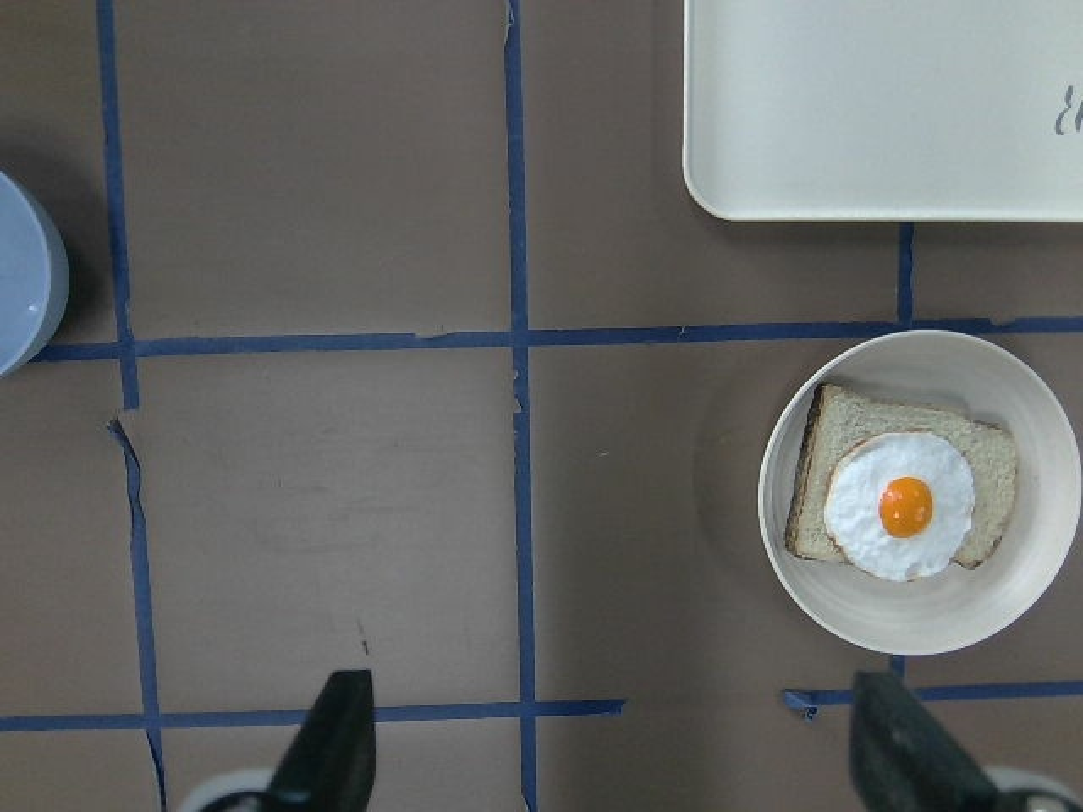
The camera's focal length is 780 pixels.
gripper opening for the fried egg:
9 cm
camera range to the bread:
47 cm
3D dist the fried egg @ (x=901, y=491) to the bread @ (x=843, y=418):
5 cm
